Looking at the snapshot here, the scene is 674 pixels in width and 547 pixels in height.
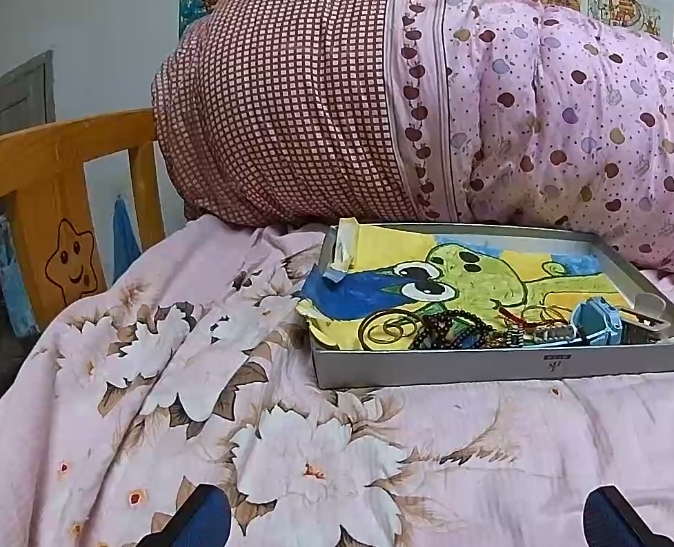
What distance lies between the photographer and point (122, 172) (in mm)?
1174

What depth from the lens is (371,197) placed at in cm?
54.1

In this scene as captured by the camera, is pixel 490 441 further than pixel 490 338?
No

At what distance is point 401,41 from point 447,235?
247mm

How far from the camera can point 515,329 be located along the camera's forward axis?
35.0cm

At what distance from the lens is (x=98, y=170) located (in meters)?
1.139

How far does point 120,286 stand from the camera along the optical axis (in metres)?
0.391

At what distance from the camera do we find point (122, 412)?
0.258 meters

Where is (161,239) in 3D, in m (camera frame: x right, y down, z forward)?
(-0.274, -0.064, 0.623)

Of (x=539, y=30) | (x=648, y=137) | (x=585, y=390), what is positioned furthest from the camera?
(x=539, y=30)

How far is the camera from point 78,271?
41.3cm

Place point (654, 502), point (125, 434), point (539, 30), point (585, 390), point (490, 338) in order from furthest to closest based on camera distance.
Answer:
point (539, 30), point (490, 338), point (585, 390), point (125, 434), point (654, 502)

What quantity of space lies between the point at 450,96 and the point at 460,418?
352 mm

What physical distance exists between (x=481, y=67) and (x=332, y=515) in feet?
1.542

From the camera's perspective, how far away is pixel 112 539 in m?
0.174

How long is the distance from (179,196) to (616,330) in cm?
67.6

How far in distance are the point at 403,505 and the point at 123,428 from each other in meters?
0.186

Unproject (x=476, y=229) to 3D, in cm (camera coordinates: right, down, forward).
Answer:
(16.8, -5.8, 50.2)

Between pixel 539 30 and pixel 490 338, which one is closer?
pixel 490 338

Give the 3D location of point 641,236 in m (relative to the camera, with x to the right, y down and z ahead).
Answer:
(0.379, -0.068, 0.440)

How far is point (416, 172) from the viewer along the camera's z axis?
1.653ft

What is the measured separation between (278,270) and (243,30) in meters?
0.329

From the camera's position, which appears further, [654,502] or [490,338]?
[490,338]
